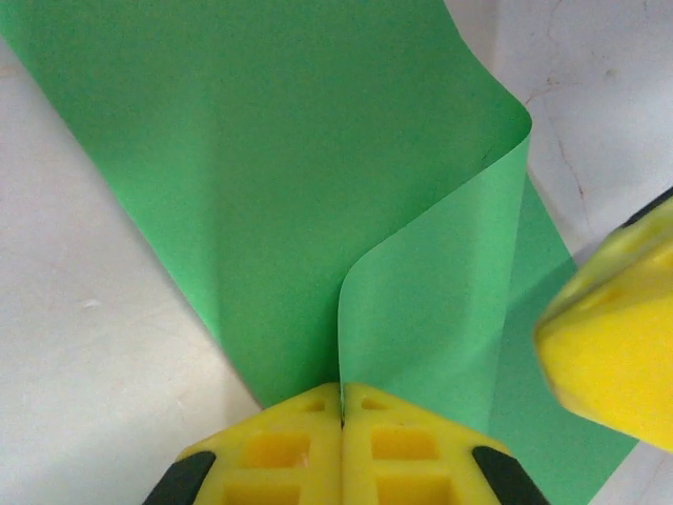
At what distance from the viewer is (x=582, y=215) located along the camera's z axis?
13.4cm

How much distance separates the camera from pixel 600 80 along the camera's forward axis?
0.459ft

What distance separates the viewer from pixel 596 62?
0.14 meters

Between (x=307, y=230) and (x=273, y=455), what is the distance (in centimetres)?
4.5

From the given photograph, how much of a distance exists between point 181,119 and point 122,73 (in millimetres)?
13

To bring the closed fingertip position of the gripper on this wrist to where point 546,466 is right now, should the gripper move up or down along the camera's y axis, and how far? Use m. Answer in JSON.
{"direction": "down", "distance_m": 0.029}

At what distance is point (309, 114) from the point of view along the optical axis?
0.09m

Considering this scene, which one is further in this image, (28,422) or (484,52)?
(484,52)

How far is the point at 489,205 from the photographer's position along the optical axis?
0.12m

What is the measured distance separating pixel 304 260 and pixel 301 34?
0.05 metres

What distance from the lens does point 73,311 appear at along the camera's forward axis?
0.07 meters

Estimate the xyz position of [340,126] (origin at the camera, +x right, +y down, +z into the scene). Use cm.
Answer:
(0.1, -2.9, 9.7)

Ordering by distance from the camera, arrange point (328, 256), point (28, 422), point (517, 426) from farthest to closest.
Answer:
point (517, 426) > point (328, 256) > point (28, 422)

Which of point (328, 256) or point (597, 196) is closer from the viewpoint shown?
point (328, 256)

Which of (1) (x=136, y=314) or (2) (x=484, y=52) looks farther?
(2) (x=484, y=52)

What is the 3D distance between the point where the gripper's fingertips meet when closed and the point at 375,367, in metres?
0.01

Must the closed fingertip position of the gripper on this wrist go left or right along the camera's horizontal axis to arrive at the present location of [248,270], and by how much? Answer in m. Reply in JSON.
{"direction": "left", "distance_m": 0.020}

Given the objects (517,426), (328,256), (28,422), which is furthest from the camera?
(517,426)

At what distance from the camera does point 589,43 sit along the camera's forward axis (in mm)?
138

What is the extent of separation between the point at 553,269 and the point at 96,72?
128mm

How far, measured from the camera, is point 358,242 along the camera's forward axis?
0.10 metres

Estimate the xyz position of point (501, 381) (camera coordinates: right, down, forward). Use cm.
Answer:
(4.6, 3.6, 11.6)

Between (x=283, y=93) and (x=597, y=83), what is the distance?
0.11m

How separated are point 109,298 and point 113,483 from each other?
0.114ft

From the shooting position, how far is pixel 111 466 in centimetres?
7.7

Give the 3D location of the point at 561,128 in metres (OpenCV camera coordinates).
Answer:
(0.071, -0.039, 0.131)

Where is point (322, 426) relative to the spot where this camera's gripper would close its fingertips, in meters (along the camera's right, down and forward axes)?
(-0.004, -0.005, -0.022)
